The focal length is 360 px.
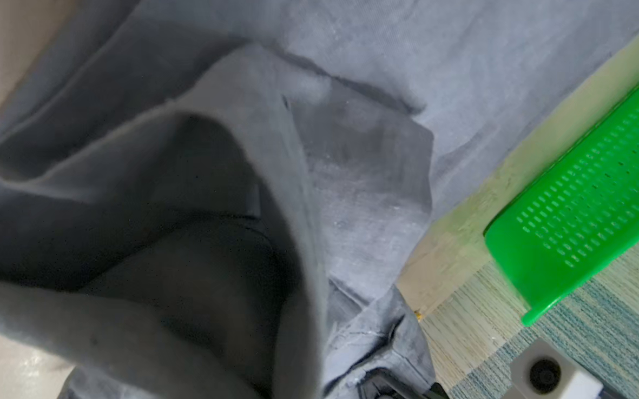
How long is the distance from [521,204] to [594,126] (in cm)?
10.6

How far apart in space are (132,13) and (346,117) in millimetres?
64

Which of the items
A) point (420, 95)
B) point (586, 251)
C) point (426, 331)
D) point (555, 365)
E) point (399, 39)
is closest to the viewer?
point (399, 39)

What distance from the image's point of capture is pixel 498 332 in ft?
2.113

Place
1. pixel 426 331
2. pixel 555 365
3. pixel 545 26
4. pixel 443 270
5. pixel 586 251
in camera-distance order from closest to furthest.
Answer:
pixel 545 26 < pixel 555 365 < pixel 586 251 < pixel 443 270 < pixel 426 331

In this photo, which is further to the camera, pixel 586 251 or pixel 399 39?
pixel 586 251

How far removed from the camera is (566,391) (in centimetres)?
21.3

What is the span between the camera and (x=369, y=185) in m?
0.121

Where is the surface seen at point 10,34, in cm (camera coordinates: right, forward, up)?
(-6.7, 7.3, 3.4)

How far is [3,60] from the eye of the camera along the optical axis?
7.4cm

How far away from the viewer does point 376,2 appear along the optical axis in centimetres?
10.6

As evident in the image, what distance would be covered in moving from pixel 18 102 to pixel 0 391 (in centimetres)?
13.5

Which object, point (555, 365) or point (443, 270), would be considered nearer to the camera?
point (555, 365)

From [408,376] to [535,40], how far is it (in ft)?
0.566

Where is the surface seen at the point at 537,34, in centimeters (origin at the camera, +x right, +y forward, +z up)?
(9.0, 16.8, 6.5)

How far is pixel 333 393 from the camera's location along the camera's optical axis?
206 mm

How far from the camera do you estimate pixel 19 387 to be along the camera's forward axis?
146 millimetres

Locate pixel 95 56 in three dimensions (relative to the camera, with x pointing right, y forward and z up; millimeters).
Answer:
(-51, 77, 30)

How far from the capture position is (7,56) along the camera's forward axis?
2.92 inches

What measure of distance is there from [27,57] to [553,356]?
10.89 inches

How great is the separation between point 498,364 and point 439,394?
47.3cm

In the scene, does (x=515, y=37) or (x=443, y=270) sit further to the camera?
(x=443, y=270)

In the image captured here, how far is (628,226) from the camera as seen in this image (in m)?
0.373
